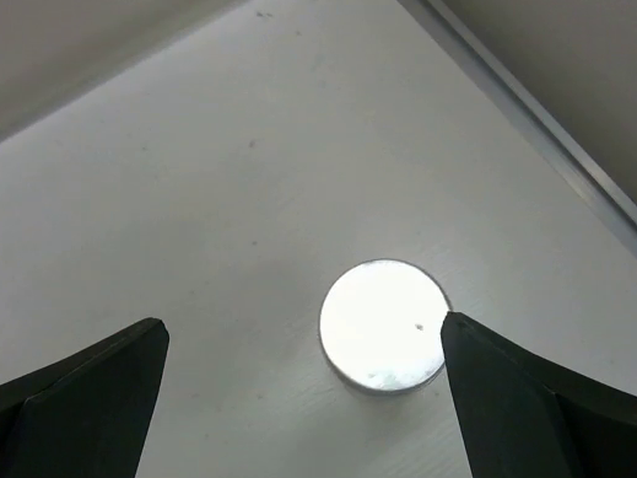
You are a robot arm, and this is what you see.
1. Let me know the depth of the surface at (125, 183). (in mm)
417
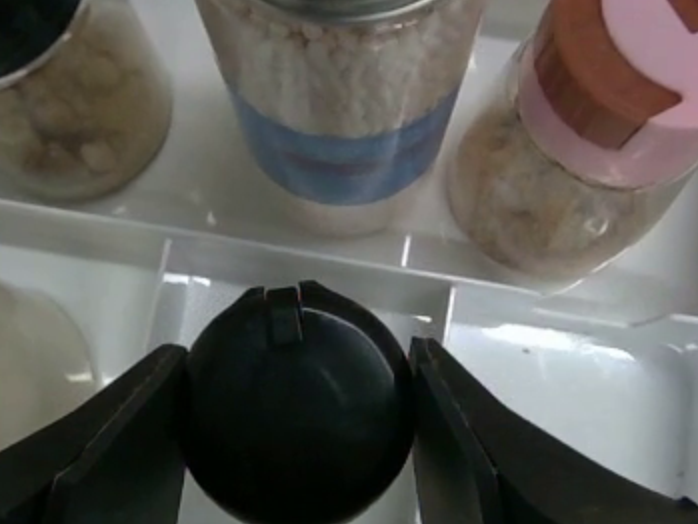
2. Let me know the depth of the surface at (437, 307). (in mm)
232
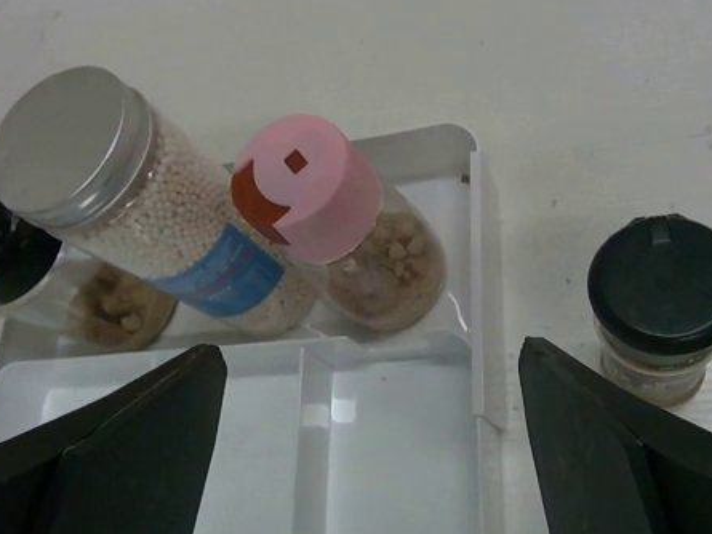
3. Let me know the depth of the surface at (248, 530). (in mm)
294
